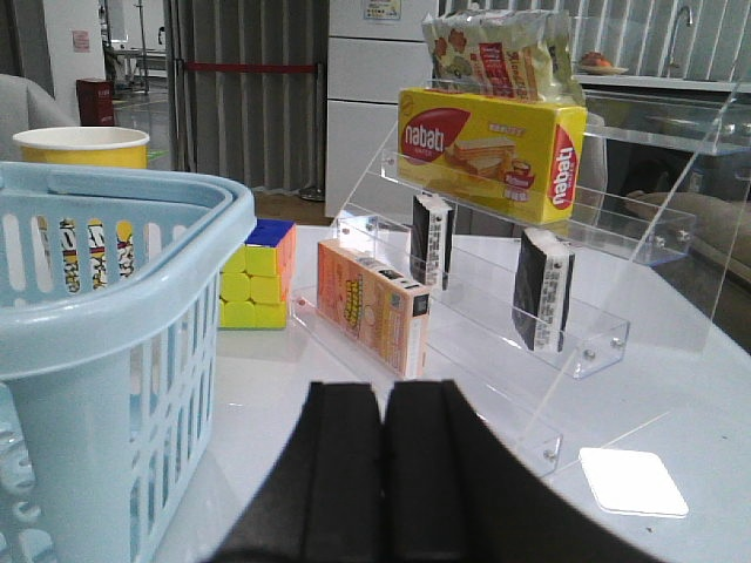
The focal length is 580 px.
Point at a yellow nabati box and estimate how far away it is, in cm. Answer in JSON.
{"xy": [493, 146], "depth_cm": 48.7}
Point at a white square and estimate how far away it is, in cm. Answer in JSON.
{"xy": [634, 481], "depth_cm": 40.4}
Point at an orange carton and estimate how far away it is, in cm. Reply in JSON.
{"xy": [373, 305], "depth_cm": 51.5}
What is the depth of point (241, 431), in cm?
43.3
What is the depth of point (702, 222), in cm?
41.6
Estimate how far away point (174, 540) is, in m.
0.335
